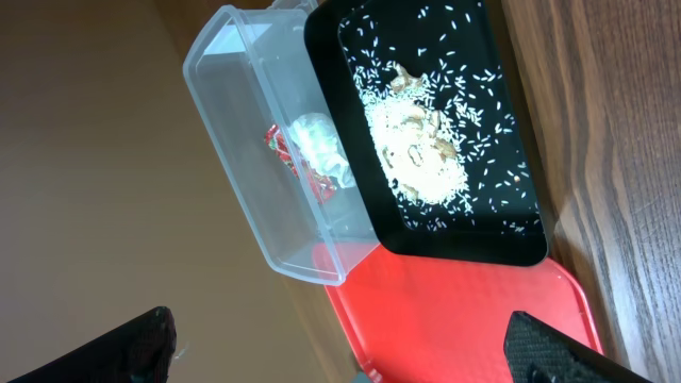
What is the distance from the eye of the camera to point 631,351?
290 millimetres

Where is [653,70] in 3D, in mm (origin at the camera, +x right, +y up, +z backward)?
(195, 74, -211)

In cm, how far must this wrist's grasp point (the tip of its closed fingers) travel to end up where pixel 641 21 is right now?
25.3

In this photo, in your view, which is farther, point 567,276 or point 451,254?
point 451,254

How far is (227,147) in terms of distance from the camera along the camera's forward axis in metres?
0.482

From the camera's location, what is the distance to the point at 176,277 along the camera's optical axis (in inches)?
25.90

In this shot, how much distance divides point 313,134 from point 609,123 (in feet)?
0.923

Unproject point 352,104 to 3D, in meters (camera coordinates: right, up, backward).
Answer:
(0.017, 0.095, -0.386)

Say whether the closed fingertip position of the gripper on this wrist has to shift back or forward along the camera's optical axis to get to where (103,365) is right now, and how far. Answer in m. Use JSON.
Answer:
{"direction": "back", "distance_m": 0.027}

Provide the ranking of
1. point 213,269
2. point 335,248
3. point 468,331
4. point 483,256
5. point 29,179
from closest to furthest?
point 483,256
point 335,248
point 468,331
point 29,179
point 213,269

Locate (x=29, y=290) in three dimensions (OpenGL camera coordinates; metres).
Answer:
(-0.479, -0.157, -0.532)

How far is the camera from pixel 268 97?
1.112ft

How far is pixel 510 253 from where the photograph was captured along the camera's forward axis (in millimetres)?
310

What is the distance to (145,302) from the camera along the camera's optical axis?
0.624m

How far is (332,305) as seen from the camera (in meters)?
0.652

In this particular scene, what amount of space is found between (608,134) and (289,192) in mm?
401

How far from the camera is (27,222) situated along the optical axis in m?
0.537

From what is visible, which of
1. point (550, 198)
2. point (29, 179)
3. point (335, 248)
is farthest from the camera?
point (29, 179)

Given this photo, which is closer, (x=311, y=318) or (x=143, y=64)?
(x=143, y=64)

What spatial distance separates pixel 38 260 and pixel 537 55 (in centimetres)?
71.5

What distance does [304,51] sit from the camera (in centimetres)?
40.6

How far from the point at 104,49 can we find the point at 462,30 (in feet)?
2.077

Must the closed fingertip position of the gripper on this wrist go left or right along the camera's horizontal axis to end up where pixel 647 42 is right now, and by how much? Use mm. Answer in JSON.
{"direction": "right", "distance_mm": 188}

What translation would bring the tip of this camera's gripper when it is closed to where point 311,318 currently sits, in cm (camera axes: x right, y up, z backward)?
(-5.7, -24.5, -65.7)

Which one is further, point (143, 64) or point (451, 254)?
point (143, 64)

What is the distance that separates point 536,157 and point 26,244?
70.5 centimetres

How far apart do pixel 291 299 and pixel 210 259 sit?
0.207m
